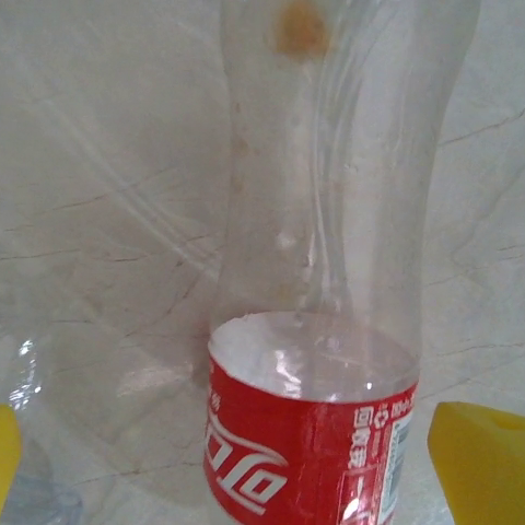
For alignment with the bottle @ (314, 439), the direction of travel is right.
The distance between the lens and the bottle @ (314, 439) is eleven centimetres.
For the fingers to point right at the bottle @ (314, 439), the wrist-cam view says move down.
